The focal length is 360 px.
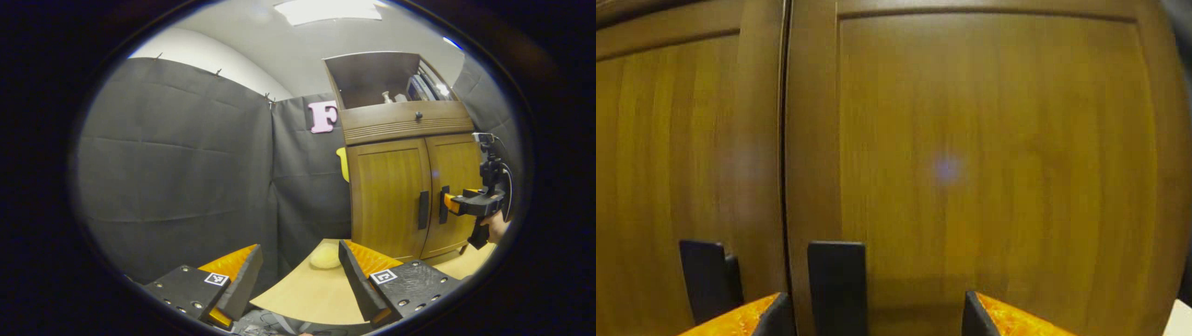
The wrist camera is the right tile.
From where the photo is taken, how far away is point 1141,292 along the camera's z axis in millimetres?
188

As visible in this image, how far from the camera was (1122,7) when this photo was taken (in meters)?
0.188

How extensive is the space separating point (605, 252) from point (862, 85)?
0.851 ft

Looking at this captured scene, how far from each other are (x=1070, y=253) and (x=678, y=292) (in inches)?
10.50

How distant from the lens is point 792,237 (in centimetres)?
20.1

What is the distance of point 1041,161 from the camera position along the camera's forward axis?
0.631 ft

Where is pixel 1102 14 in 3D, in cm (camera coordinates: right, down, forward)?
(14.5, -11.6, 19.0)

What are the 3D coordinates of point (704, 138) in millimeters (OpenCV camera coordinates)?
(-122, -20, 204)

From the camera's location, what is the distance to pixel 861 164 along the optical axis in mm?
198

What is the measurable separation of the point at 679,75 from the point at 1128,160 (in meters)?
0.306

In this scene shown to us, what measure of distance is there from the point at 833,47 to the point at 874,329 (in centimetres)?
19.7

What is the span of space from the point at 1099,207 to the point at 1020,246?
0.058 m

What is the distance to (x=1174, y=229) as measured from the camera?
0.186m

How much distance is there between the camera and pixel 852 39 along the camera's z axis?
20.0 centimetres

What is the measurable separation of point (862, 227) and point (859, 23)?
0.140 metres

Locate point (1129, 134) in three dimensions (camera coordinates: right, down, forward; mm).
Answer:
(150, -22, 188)

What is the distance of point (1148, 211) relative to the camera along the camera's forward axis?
187mm

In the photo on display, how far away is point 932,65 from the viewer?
0.197 meters
